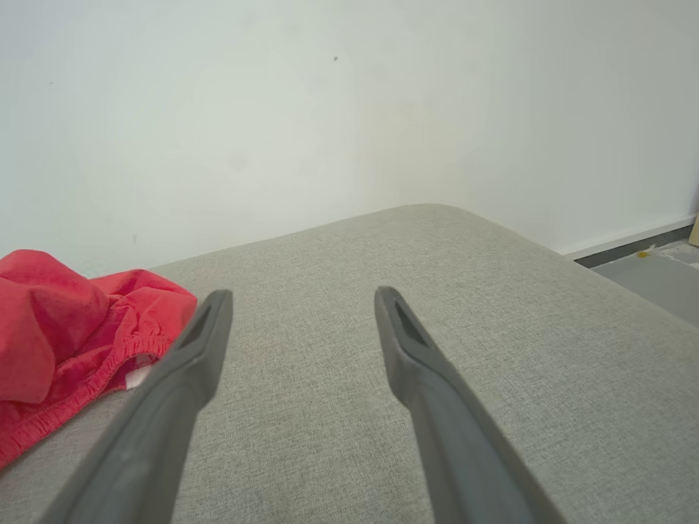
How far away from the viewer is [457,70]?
25.57 inches

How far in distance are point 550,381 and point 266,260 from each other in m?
0.298

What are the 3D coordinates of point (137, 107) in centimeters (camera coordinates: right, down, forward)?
(-31.8, -23.3, 52.6)

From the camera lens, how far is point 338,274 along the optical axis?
0.365 meters

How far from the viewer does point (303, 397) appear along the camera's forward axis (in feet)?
0.749

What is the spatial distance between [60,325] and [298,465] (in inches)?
7.14

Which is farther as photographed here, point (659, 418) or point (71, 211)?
point (71, 211)

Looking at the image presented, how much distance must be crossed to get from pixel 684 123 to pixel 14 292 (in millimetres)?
1184

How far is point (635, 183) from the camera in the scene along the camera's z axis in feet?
2.847

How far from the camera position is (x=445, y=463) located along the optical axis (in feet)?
0.207

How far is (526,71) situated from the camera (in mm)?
685

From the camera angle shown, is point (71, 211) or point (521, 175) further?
point (521, 175)

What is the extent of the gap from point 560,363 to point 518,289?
92mm

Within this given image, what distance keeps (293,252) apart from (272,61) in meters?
0.326

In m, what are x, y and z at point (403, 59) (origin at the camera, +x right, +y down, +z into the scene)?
(0.087, -0.330, 0.617)

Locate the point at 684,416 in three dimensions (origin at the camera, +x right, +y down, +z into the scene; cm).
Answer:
(19.1, 8.8, 20.6)

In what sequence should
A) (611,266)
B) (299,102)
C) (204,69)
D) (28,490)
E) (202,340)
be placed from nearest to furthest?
1. (202,340)
2. (28,490)
3. (204,69)
4. (299,102)
5. (611,266)

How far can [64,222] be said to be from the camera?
54.7cm

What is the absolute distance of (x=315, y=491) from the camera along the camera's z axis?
0.585 ft

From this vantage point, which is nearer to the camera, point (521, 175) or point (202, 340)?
point (202, 340)

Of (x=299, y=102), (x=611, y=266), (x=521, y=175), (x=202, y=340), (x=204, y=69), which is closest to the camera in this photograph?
(x=202, y=340)

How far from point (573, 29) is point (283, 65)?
20.48 inches

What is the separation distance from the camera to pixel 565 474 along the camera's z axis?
0.179 m
